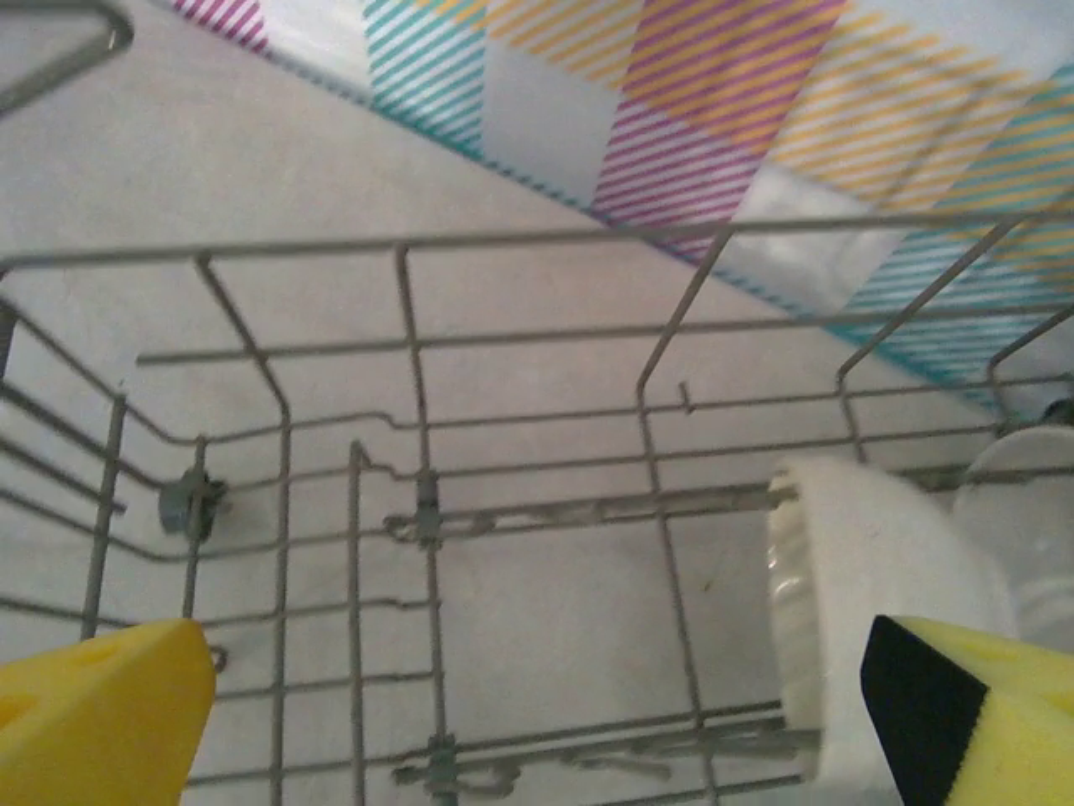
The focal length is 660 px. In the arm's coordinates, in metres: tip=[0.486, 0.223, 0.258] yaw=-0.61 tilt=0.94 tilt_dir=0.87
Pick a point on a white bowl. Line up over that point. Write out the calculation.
White bowl: pixel (839, 573)
Spot straight below the gripper: (478, 715)
Offset right in the image ≈ 0.101 m
Offset up in the image ≈ 0.033 m
Image right, in the arm's axes = (cos(yaw), sin(yaw)) = (cos(-0.61), sin(-0.61)) = (0.820, -0.573)
Image up, in the arm's axes = (-sin(yaw), cos(yaw)) = (0.573, 0.820)
Move = offset right × image right + offset up × image up = 0.101 × (0.820, -0.573) + 0.033 × (0.573, 0.820) = (0.102, -0.031) m
New position = tip + move = (0.486, 0.223) + (0.102, -0.031) = (0.588, 0.192) m
Distance to move = √(0.102² + (-0.031)²) = 0.107 m
Already lined up (within 0.02 m)? 0.107 ≥ 0.02, so no
